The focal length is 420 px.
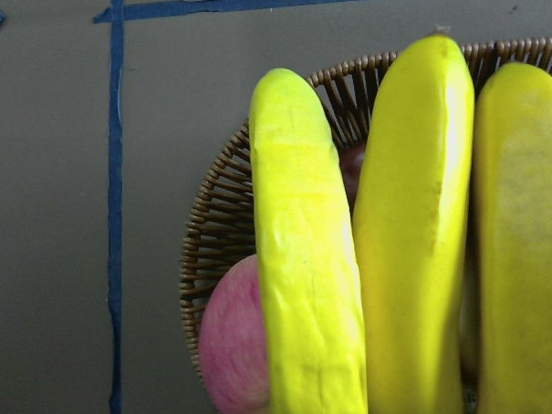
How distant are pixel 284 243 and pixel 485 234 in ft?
0.23

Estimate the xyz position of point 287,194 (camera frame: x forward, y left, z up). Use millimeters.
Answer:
(149, -4, 4)

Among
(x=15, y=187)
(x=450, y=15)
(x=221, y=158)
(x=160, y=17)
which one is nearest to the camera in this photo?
(x=221, y=158)

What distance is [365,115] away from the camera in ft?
0.75

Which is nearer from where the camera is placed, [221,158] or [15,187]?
[221,158]

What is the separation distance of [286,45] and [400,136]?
13.5 cm

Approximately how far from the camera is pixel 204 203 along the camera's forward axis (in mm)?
224

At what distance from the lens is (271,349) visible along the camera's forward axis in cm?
13.7

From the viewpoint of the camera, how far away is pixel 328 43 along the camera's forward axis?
10.00 inches

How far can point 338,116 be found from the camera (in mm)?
228

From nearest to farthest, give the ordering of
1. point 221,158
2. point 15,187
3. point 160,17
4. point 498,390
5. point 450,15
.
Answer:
point 498,390 < point 221,158 < point 450,15 < point 160,17 < point 15,187

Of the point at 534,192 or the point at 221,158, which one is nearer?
the point at 534,192

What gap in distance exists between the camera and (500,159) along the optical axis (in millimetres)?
150

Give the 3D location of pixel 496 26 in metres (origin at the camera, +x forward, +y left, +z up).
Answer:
(0.236, -0.125, 0.102)

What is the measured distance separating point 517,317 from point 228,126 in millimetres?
190

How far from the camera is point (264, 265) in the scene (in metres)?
0.14

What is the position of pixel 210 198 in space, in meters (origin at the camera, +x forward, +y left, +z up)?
(0.225, 0.035, 0.005)

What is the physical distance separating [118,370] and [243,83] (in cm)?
20.5

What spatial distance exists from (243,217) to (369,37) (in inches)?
5.11

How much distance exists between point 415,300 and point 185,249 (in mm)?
127

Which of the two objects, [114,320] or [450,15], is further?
[114,320]

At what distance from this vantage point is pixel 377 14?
249mm

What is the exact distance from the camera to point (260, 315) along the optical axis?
173mm
